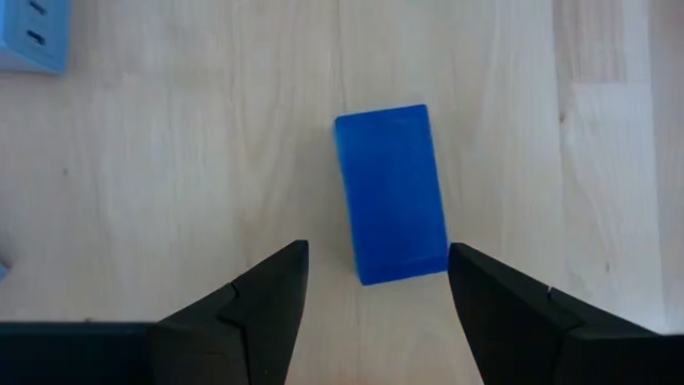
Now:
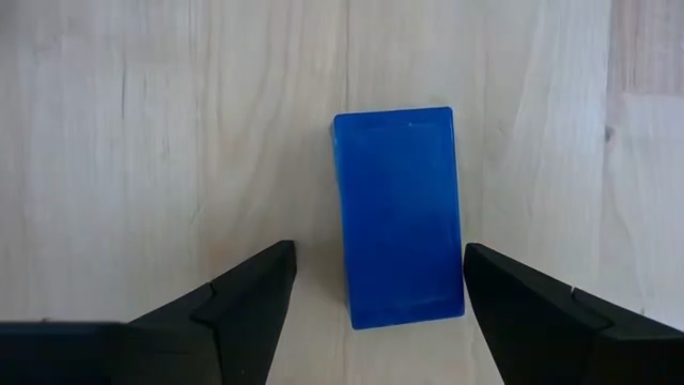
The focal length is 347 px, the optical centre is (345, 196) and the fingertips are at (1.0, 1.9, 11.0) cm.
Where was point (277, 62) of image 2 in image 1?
[286, 77]
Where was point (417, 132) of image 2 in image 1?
[401, 128]
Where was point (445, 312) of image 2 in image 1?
[434, 268]
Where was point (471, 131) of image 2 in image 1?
[447, 120]
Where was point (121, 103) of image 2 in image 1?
[169, 122]
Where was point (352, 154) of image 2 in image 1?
[352, 151]
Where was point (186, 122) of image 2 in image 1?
[219, 134]
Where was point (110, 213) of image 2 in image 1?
[165, 214]
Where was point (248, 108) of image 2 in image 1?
[266, 117]
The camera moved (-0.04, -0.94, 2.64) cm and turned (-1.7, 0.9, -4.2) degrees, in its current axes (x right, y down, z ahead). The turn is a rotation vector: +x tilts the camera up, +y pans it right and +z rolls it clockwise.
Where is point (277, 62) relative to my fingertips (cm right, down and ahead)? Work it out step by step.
Same point in image 1: (286, 77)
Lens distortion: small
With the camera's turn undone = (286, 77) rotated by (1.7, -0.9, 4.2) degrees = (289, 61)
Disparity in x = 289 - 277 = 12 px
Pixels from centre = 289 - 345 = -56 px
Depth = (focal length × move right - pixels from centre × move ahead) / disparity = (347 × (-0.04) - (-56) × 2.64) / 12 = (-13.88 - (-147.84)) / 12 = 133.96 / 12 = 11.2 cm
Right of the camera = (x - centre x) × depth / focal length = (277 - 345) × 11.2 / 347 = -2.2 cm
Down from the camera = (y - centre y) × depth / focal length = (62 - 196) × 11.2 / 347 = -4.3 cm
From the fingertips = (right, down, depth) - fingertips = (-2.2, -4.3, 11.2) - (1.0, 1.9, 11.0) = (-3.2, -6.2, 0.2) cm
Would closing now pinch that exact spot? no
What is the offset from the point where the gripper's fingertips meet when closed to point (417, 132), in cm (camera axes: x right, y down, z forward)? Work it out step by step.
Same point in image 1: (401, 128)
Lens distortion: small
With the camera's turn undone = (401, 128) rotated by (1.7, -0.9, 4.2) degrees = (401, 122)
Disparity in x = 401 - 417 = -16 px
Pixels from centre = 401 - 345 = 56 px
Depth = (focal length × move right - pixels from centre × move ahead) / disparity = (347 × (-0.04) - 56 × 2.64) / (-16) = (-13.88 - 147.84) / (-16) = -161.72 / (-16) = 10.1 cm
Right of the camera = (x - centre x) × depth / focal length = (417 - 345) × 10.1 / 347 = 2.1 cm
Down from the camera = (y - centre y) × depth / focal length = (132 - 196) × 10.1 / 347 = -1.9 cm
From the fingertips = (right, down, depth) - fingertips = (2.1, -1.9, 10.1) - (1.0, 1.9, 11.0) = (1.1, -3.8, -0.9) cm
Would closing now pinch that exact spot? no
